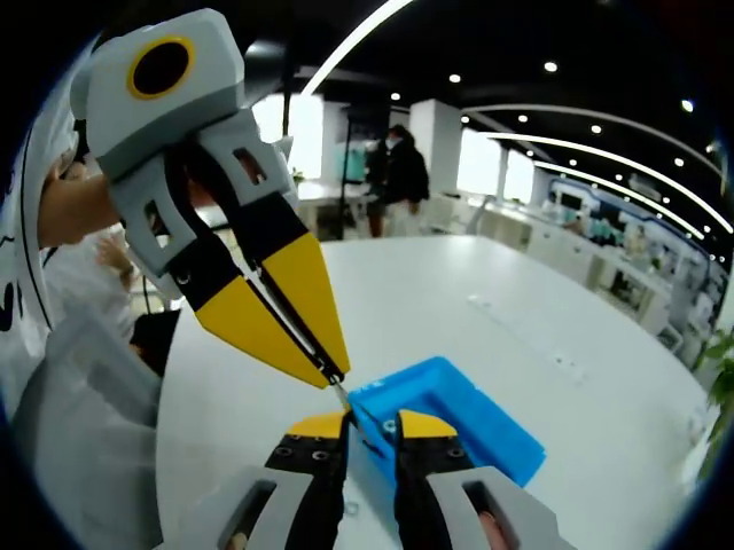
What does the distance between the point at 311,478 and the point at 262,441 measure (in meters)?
0.21

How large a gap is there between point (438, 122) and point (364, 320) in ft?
12.09

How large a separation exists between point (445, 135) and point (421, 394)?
3.89 m

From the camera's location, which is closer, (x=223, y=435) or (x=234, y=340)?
(x=234, y=340)

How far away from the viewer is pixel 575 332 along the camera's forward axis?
0.40m

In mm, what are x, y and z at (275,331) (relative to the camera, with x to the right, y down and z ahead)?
(-30, 13, 73)

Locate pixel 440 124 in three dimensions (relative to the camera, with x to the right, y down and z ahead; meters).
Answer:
(1.060, -2.519, 2.881)

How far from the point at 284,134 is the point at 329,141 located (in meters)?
3.13

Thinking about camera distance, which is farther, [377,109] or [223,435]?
[377,109]

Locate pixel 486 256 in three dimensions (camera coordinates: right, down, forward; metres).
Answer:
(0.421, -0.131, 0.797)

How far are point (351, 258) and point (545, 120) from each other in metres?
4.42

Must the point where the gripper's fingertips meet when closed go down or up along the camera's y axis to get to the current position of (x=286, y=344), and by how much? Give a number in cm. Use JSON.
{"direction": "up", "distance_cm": 4.5}

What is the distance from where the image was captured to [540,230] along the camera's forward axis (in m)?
2.02

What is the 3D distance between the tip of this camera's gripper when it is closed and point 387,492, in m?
0.13

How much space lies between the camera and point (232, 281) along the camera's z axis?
7.1cm

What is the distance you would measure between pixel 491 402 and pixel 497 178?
5.53 metres

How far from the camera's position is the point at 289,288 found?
0.08 metres

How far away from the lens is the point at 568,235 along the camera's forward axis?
1759 mm

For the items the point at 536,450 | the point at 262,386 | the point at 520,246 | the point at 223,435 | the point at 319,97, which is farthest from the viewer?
the point at 319,97

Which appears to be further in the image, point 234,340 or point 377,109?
point 377,109

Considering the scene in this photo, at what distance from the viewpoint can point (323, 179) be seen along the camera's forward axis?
3484 mm

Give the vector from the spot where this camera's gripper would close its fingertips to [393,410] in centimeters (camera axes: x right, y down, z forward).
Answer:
(2.3, 7.3, 12.7)

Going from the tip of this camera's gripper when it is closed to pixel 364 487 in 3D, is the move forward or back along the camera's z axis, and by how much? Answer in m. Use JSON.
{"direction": "forward", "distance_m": 0.046}

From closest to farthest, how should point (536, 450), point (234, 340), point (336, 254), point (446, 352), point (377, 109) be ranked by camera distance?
point (234, 340)
point (536, 450)
point (446, 352)
point (336, 254)
point (377, 109)

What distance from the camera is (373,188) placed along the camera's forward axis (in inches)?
82.63

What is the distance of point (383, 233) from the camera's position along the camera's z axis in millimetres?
2405

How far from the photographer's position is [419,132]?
310.8 centimetres
